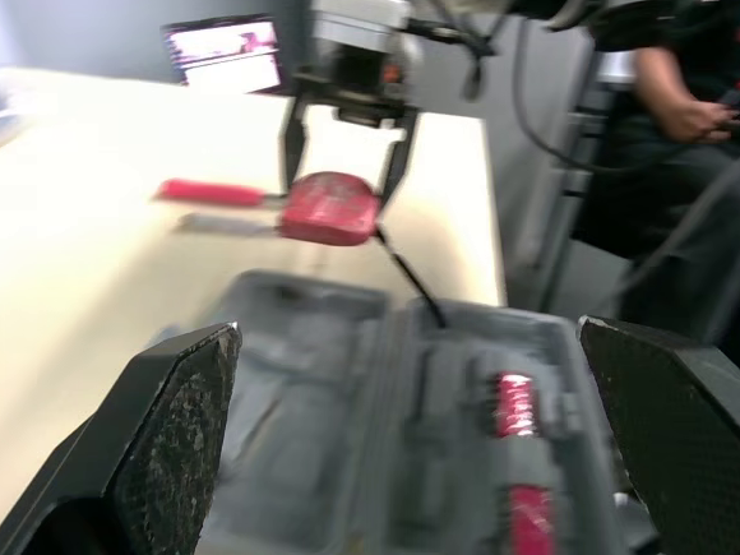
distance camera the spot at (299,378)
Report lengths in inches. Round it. Around 12 inches
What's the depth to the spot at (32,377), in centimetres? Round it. Around 29 centimetres
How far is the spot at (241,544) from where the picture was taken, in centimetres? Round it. Around 22 centimetres
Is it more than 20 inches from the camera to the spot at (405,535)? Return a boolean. False
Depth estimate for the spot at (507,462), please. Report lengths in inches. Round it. Around 10 inches
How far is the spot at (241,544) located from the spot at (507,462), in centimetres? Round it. Around 13 centimetres
